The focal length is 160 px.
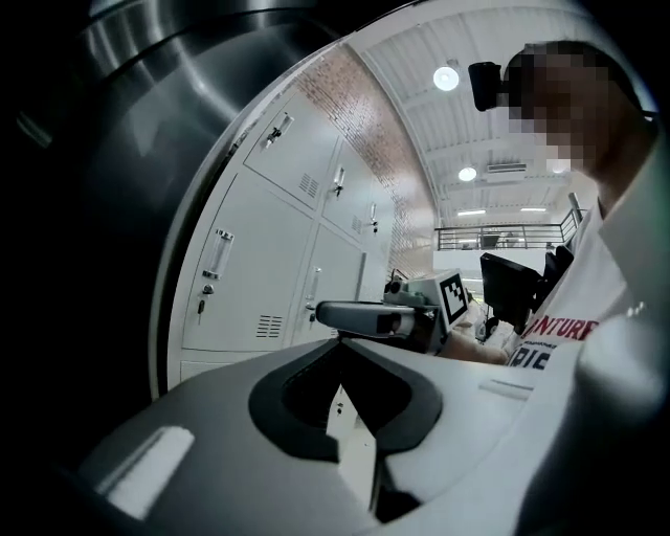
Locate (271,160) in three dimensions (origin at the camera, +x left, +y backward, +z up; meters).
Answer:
(0.179, -0.380, 0.299)

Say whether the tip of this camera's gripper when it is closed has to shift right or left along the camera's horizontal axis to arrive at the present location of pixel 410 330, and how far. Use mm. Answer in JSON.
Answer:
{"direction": "right", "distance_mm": 77}

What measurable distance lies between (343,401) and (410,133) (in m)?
5.481

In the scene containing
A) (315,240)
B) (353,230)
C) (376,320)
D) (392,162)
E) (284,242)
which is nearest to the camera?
(376,320)

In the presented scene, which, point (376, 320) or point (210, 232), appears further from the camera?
point (210, 232)

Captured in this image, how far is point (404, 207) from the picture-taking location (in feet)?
8.269

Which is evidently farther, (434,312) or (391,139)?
(391,139)

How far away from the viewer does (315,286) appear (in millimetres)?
520

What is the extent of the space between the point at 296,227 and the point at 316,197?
0.467 ft

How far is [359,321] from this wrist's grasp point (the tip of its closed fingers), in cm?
4.5

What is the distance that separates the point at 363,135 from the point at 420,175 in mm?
3158

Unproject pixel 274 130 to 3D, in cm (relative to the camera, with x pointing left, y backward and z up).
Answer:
(17.5, -35.7, 39.4)

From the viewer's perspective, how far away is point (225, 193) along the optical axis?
30.3 centimetres

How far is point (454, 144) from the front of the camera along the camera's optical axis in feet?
11.456

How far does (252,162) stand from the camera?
0.341 metres

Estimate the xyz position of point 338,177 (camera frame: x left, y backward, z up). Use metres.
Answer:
(-0.014, -0.595, 0.363)

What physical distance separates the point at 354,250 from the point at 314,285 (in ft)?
0.849

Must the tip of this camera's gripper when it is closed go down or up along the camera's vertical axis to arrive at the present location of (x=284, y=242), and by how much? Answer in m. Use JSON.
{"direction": "up", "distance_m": 0.121}

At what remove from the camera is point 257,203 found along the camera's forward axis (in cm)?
36.3

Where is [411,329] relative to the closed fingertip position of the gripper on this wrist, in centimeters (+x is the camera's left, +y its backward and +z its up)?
(-7.8, -5.1, -1.8)

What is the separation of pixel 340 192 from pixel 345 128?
1295mm

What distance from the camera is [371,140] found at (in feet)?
5.515

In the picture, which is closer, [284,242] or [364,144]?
[284,242]

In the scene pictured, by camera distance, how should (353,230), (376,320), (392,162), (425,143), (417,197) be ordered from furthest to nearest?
(425,143) > (417,197) > (392,162) > (353,230) > (376,320)

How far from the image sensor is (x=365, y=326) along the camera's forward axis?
0.495 feet

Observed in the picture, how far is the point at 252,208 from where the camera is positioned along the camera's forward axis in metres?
0.356

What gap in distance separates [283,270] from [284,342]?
0.215 meters
